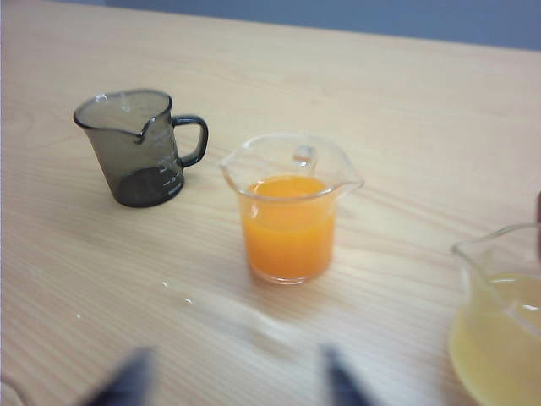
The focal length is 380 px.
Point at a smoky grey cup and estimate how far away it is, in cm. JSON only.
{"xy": [139, 148], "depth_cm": 23.0}
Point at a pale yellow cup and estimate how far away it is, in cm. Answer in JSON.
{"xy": [500, 313], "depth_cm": 17.3}
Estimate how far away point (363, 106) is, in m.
0.366
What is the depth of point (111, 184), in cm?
25.6
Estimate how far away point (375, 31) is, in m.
0.537
